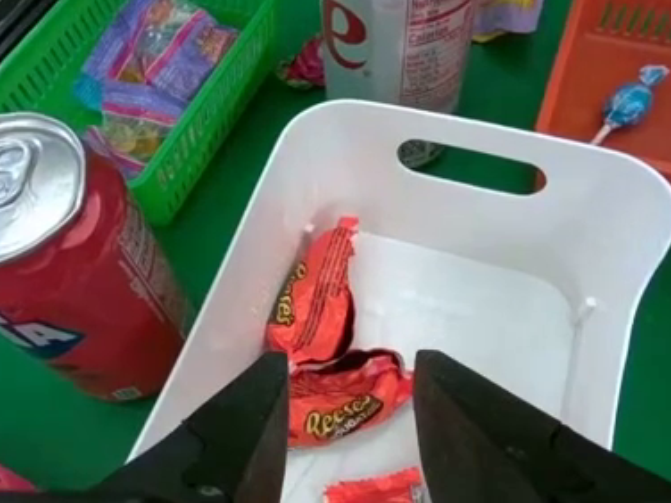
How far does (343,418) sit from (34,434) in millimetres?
141

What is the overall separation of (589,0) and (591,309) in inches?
6.97

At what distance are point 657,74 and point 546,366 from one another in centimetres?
17.4

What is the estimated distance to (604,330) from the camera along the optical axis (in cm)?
22.2

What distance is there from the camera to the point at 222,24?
1.120 ft

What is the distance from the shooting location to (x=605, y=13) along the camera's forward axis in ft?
1.123

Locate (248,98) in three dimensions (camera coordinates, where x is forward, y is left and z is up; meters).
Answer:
(0.326, 0.050, 0.086)

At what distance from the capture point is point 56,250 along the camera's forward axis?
0.153 m

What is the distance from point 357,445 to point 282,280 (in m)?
0.075

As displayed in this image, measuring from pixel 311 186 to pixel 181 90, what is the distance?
0.365ft

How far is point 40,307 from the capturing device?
16.0 cm

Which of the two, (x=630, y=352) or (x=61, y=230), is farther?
(x=630, y=352)

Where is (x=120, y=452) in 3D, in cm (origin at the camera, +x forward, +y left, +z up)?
(23.8, 9.3, -8.7)

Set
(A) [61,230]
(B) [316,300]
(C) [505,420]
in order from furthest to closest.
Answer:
1. (B) [316,300]
2. (A) [61,230]
3. (C) [505,420]

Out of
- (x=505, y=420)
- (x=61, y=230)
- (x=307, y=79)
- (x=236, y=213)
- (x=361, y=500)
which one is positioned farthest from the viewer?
(x=307, y=79)

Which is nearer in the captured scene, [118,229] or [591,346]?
[118,229]

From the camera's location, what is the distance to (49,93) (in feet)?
1.005

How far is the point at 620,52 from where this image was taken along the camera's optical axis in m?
0.345

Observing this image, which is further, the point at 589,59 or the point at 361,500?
the point at 589,59

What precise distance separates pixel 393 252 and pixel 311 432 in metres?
0.100

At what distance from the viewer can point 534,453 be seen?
6.8 cm

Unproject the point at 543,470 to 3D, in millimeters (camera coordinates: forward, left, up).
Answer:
(64, -22, -24)

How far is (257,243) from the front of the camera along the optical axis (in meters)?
0.212
